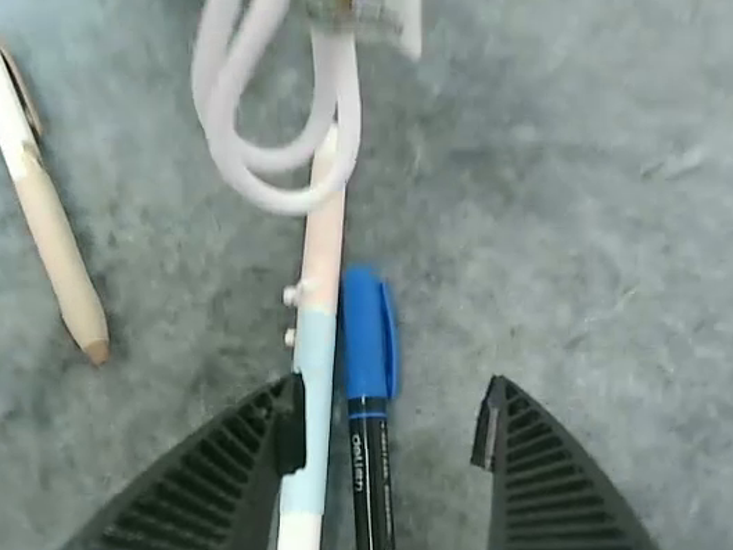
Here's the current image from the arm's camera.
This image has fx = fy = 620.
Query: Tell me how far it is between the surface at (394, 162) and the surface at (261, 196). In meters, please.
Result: 0.09 meters or so.
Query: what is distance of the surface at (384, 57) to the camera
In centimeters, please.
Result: It's about 25 centimeters away.
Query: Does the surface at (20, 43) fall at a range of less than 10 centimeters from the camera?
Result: Nope.
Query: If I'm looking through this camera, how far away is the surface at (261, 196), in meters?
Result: About 0.14 meters from the camera.
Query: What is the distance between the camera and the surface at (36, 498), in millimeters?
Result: Roughly 169 millimeters from the viewpoint.
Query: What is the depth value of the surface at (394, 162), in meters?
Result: 0.22 meters, roughly.
